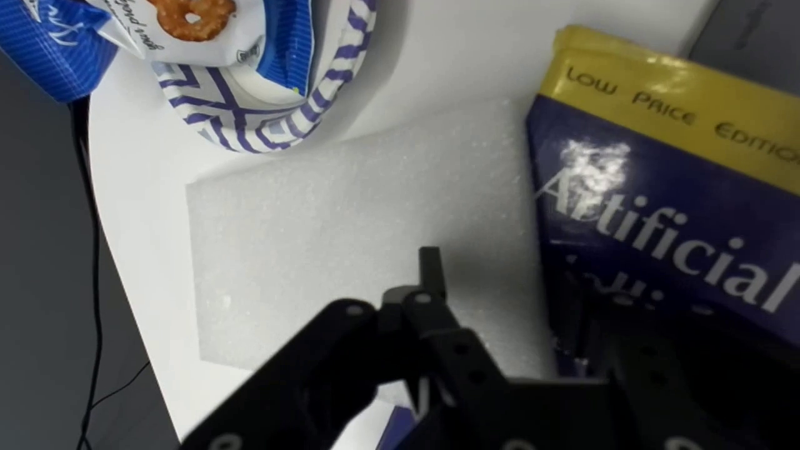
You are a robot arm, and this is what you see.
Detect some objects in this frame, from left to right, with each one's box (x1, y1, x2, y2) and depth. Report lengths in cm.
1. blue pretzel bag: [0, 0, 117, 102]; 24.0 cm
2. patterned paper plate: [154, 0, 376, 153]; 26.0 cm
3. white foam sheet: [187, 101, 553, 378]; 24.6 cm
4. blue book: [528, 26, 800, 350]; 14.8 cm
5. gray box: [689, 0, 800, 95]; 16.2 cm

